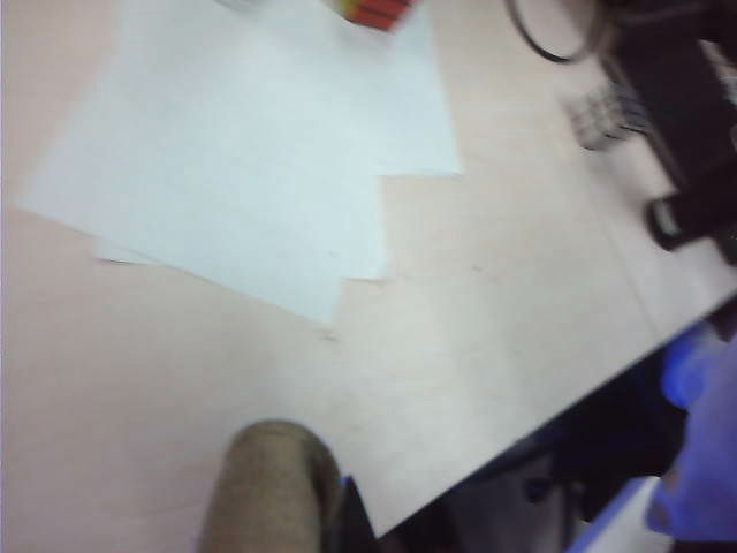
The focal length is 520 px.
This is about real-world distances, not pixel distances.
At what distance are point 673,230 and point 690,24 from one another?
1.325 ft

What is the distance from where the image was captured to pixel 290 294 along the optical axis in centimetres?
36.8

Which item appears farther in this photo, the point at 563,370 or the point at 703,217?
the point at 703,217

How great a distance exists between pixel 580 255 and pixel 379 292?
27.1 cm

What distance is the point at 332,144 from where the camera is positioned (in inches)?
17.17

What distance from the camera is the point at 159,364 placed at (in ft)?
1.011

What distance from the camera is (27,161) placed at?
1.027 feet

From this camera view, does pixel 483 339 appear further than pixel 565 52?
No

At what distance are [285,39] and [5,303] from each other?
0.301 m

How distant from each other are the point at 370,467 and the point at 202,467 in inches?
4.36

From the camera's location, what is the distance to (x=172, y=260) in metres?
0.335

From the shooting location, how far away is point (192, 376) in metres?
0.316

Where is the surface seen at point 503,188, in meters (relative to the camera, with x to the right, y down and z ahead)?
(0.128, -0.092, 0.534)

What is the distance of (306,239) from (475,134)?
0.244 meters

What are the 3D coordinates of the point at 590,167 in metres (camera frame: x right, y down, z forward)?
(0.255, -0.133, 0.632)

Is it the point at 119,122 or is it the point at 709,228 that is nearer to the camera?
the point at 119,122

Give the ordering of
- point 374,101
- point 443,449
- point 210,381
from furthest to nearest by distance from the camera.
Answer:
point 374,101, point 443,449, point 210,381

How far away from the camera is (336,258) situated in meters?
0.399

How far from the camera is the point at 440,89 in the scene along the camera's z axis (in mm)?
536

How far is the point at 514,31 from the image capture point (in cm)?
64.9

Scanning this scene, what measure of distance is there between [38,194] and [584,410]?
3.307 feet

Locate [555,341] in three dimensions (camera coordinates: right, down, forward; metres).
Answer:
(0.168, 0.060, 0.497)

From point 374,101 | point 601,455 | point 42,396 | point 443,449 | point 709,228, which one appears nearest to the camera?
point 42,396
